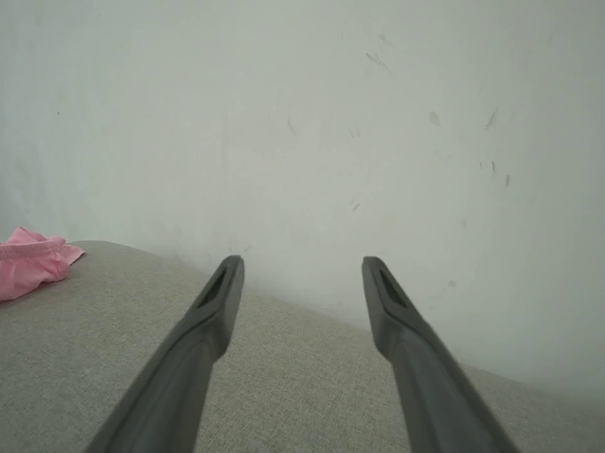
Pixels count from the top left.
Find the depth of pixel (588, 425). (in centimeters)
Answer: Approx. 27.2 centimeters
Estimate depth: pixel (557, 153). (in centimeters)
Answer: Approx. 31.8 centimeters
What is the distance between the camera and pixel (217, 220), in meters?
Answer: Approx. 0.588 meters
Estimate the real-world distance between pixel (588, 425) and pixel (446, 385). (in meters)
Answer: Approx. 0.353 meters
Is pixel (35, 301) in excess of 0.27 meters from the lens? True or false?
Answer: True
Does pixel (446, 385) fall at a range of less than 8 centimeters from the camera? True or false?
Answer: True
